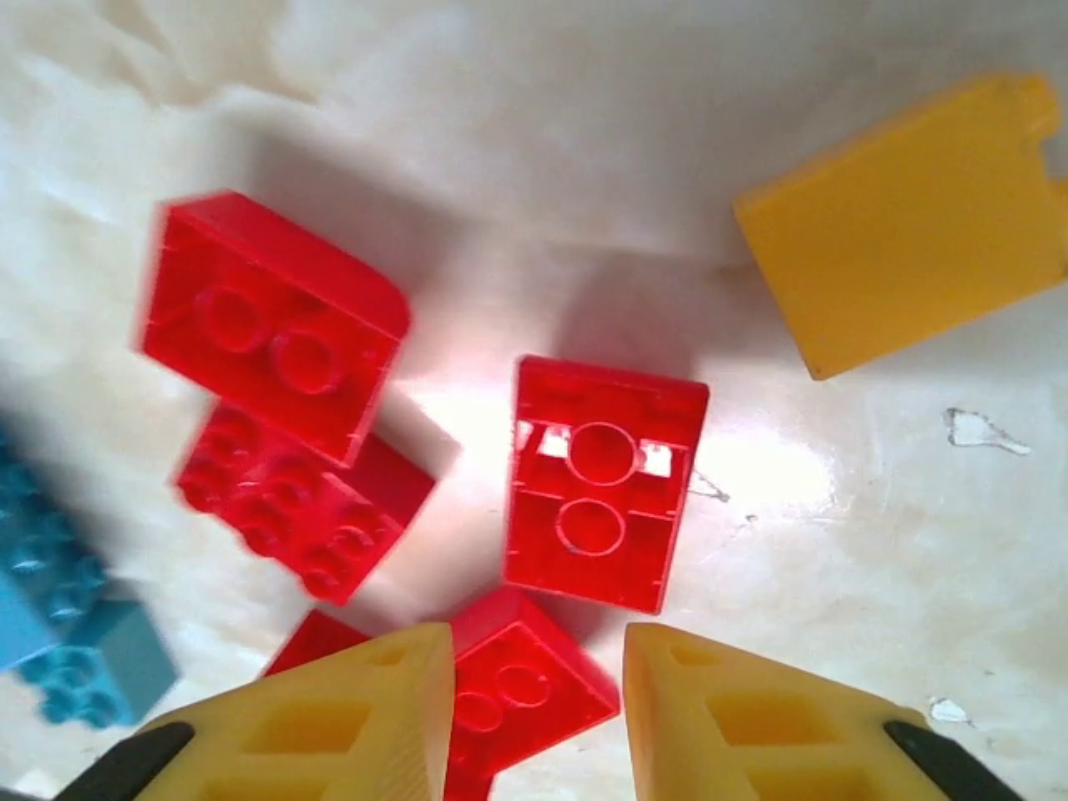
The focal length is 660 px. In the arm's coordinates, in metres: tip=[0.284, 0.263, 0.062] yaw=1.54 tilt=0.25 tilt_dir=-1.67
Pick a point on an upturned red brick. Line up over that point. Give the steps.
Upturned red brick: pixel (599, 484)
Spot straight below the gripper: (581, 523)
Error right in the picture ~ 0.003 m
Error up in the picture ~ 0.010 m
Picture right, in the arm's axes = (cos(yaw), sin(yaw)) = (cos(1.54), sin(1.54)) = (0.031, 1.000)
Picture up, in the arm's axes = (-sin(yaw), cos(yaw)) = (-1.000, 0.031)
Move = error right * picture right + error up * picture up = 0.003 * (0.031, 1.000) + 0.010 * (-1.000, 0.031) = (-0.010, 0.003) m
Goal = tip + move = (0.284, 0.263) + (-0.010, 0.003) = (0.274, 0.266) m
Distance to move = sqrt((-0.010)**2 + 0.003**2) = 0.010 m
Lined up already (within 0.02 m)? 0.010 < 0.02, so yes
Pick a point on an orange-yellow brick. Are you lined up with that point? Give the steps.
Orange-yellow brick: pixel (910, 226)
Spot straight below the gripper: (581, 523)
Error right in the picture ~ 0.046 m
Error up in the picture ~ 0.055 m
Picture right, in the arm's axes = (cos(yaw), sin(yaw)) = (cos(1.54), sin(1.54)) = (0.031, 1.000)
Picture up, in the arm's axes = (-sin(yaw), cos(yaw)) = (-1.000, 0.031)
Move = error right * picture right + error up * picture up = 0.046 * (0.031, 1.000) + 0.055 * (-1.000, 0.031) = (-0.054, 0.048) m
Goal = tip + move = (0.284, 0.263) + (-0.054, 0.048) = (0.230, 0.311) m
Distance to move = sqrt((-0.054)**2 + 0.048**2) = 0.072 m
Lined up (within 0.02 m)? 0.072 >= 0.02, so no
